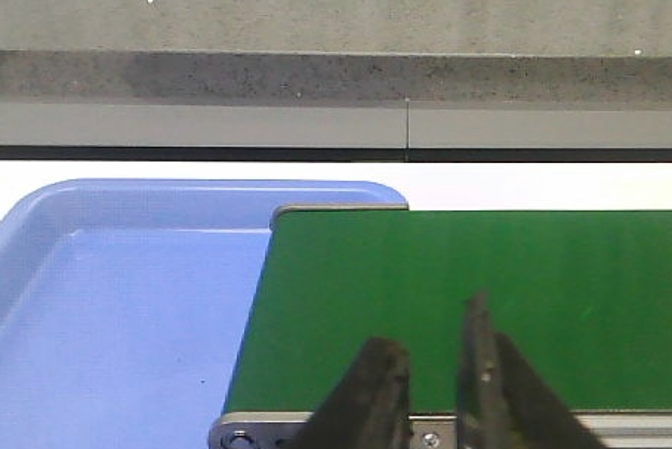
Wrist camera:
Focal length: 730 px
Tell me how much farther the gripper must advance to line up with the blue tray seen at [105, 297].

31.1 cm.

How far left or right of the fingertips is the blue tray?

Left by 19.7 cm.

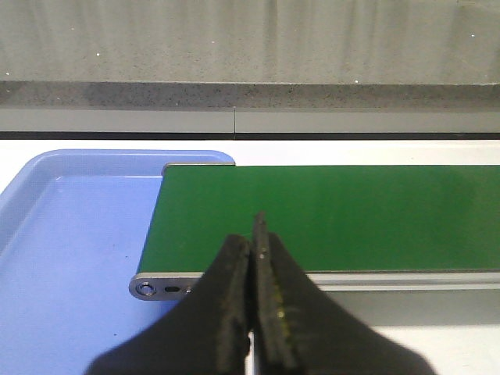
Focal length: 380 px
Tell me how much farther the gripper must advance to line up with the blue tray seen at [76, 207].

31.8 cm.

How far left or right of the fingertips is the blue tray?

Left by 19.9 cm.

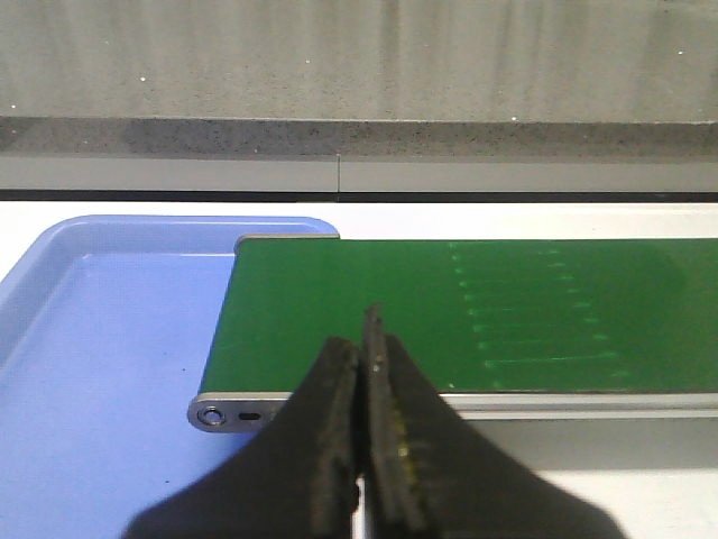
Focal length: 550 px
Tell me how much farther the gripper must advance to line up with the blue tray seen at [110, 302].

31.3 cm.

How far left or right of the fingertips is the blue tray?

Left by 19.8 cm.

